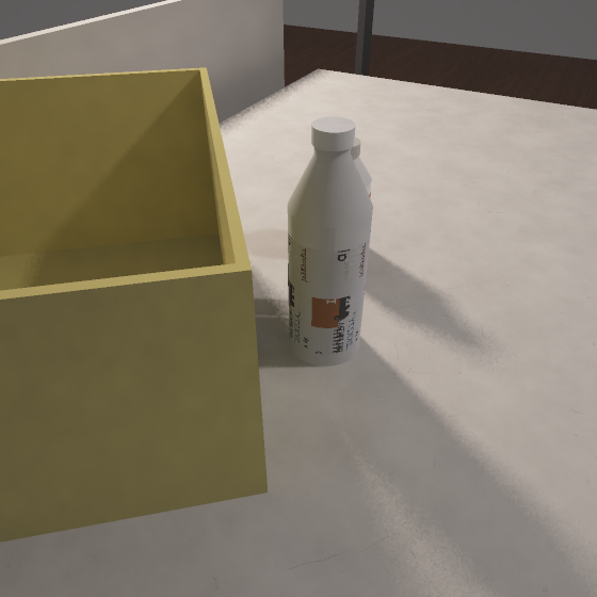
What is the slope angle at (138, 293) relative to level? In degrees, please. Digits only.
90
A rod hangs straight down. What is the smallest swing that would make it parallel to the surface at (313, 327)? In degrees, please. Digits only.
0
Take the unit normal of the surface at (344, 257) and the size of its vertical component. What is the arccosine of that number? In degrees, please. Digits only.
90
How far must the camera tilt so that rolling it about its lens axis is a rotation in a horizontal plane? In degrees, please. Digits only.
51
